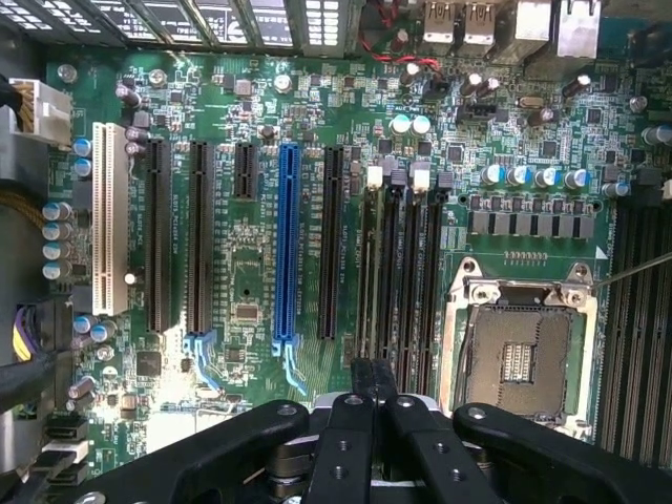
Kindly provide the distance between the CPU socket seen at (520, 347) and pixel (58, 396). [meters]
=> about 0.221 m
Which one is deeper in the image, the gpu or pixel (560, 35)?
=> not in frame
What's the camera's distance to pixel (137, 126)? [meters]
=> about 0.189 m
